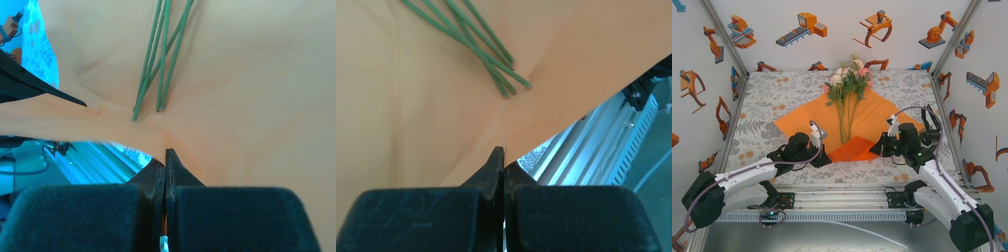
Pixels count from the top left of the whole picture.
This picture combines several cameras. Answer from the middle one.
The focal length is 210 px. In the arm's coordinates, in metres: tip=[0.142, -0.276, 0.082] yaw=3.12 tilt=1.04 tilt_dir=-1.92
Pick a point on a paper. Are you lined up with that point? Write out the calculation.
Paper: pixel (415, 105)
Where the gripper would land if lowered straight down: (471, 149)
Offset right in the image ≈ -0.055 m
Offset up in the image ≈ 0.042 m
Image right, in the arm's axes = (cos(yaw), sin(yaw)) = (cos(3.12), sin(3.12)) = (-1.000, 0.022)
Image up, in the arm's axes = (-sin(yaw), cos(yaw)) = (-0.022, -1.000)
Move = offset right × image right + offset up × image up = -0.055 × (-1.000, 0.022) + 0.042 × (-0.022, -1.000) = (0.054, -0.043) m
New position = tip + move = (0.142, -0.276) + (0.054, -0.043) = (0.196, -0.319) m
Distance to move = √(0.054² + (-0.043)²) = 0.069 m
Lined up (within 0.02 m)? 0.069 ≥ 0.02, so no
